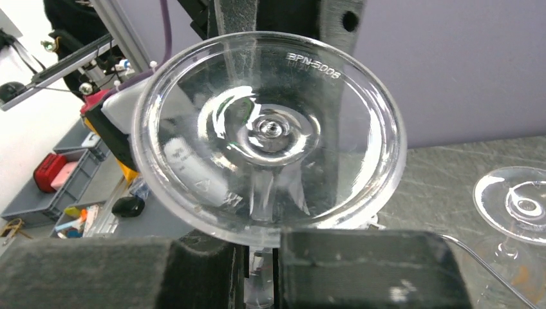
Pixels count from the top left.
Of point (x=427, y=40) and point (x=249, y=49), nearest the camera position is point (x=249, y=49).
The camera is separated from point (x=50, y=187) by 82.0 inches.
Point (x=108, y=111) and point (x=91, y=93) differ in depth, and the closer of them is point (x=108, y=111).
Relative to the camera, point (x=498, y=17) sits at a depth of 19.8 inches.
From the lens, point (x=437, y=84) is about 23.7 inches away.
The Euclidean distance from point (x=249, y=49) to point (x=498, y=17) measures 24.2 inches.
